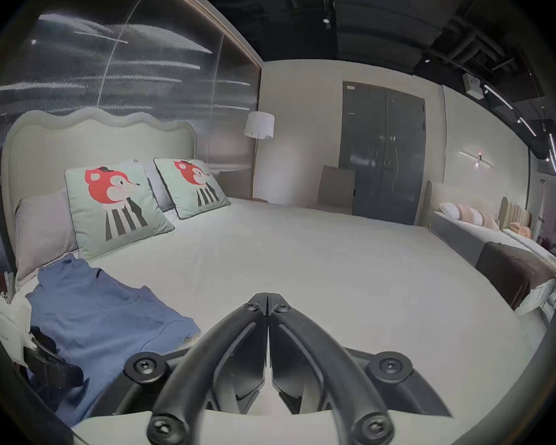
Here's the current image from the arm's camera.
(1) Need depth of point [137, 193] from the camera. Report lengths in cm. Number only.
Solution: 54.7
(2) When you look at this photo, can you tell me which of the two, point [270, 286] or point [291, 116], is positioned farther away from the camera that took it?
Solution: point [291, 116]
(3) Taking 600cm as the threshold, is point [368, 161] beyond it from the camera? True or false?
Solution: False.
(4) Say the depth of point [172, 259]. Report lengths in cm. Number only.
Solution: 46.1
